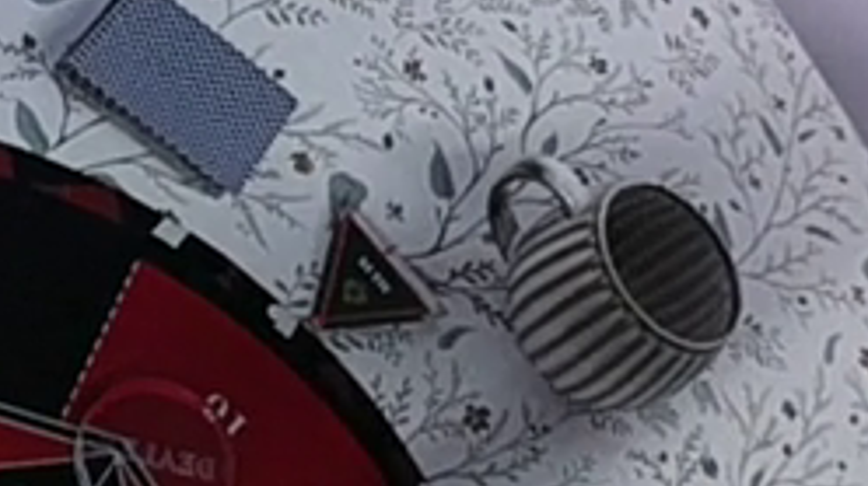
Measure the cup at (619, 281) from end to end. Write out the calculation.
Physical span ≈ 9.4 cm
Edges: (600, 193), (645, 402)
Span in pixels = sqrt((645 - 600)^2 + (402 - 193)^2) = 214 px
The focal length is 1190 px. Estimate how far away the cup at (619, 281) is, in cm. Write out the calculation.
Depth = focal length * physical span / span in pixels = 1190 * 9.4 / 214 = 52.3 cm
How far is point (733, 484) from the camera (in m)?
0.56
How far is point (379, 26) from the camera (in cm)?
60.4
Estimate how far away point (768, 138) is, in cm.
72.8
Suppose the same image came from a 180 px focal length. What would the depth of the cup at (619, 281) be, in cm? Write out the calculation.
Depth = focal length * physical span / span in pixels = 180 * 9.4 / 214 = 7.9 cm
